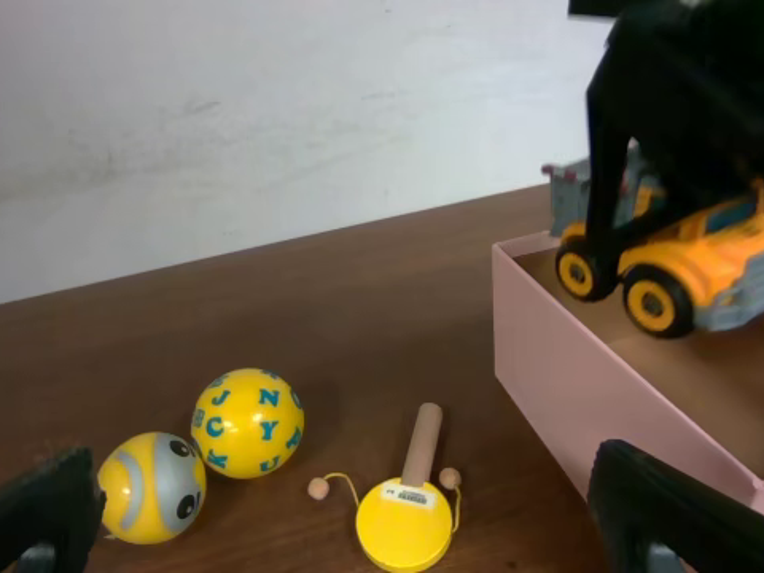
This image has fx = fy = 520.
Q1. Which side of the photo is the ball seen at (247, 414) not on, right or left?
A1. right

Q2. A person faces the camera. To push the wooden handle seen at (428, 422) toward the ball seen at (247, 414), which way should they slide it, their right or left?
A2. right

